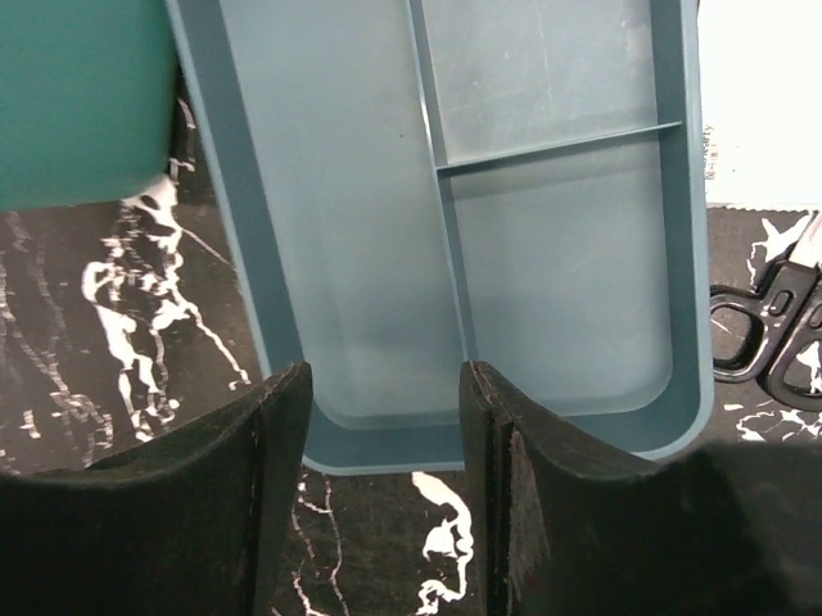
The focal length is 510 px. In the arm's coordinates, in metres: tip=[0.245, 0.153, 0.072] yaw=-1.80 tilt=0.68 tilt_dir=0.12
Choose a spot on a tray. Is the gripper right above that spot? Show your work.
Tray: at (373, 270)
Going straight down, the gripper lands at: (423, 322)
Error right in the image ≈ -0.020 m
Error up in the image ≈ 0.020 m
Image right, in the arm's axes = (cos(yaw), sin(yaw)) = (cos(-1.80), sin(-1.80)) = (-0.227, -0.974)
Image up, in the arm's axes = (-sin(yaw), cos(yaw)) = (0.974, -0.227)
Move = error right × image right + error up × image up = -0.020 × (-0.227, -0.974) + 0.020 × (0.974, -0.227) = (0.024, 0.015) m
New position = tip + move = (0.245, 0.153) + (0.024, 0.015) = (0.269, 0.168) m
Distance to move = √(0.024² + 0.015²) = 0.028 m
Lined up (within 0.02 m)? 0.028 ≥ 0.02, so no
